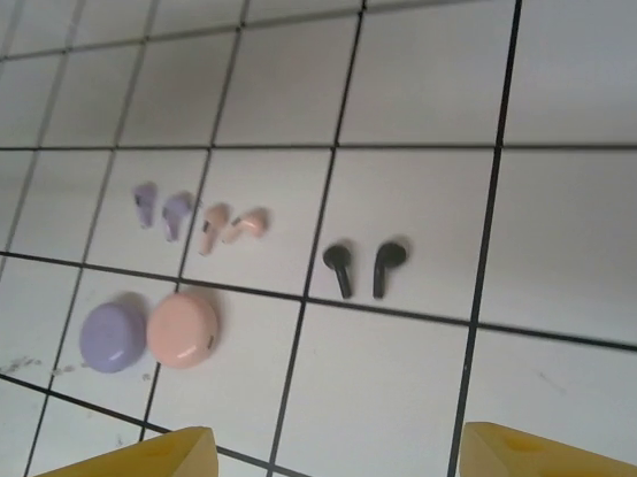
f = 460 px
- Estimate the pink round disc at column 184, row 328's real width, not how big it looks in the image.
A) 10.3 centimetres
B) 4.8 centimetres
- B
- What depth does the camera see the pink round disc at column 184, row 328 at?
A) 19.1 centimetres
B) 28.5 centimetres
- B
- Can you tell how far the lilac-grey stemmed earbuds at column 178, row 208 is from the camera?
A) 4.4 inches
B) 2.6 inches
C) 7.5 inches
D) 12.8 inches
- D
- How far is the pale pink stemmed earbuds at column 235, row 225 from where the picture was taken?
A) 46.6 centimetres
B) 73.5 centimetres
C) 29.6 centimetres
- C
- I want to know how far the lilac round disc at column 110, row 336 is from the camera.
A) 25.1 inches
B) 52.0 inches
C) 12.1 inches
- C
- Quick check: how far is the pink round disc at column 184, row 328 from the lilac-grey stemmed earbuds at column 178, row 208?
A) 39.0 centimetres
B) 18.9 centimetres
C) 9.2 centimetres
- C
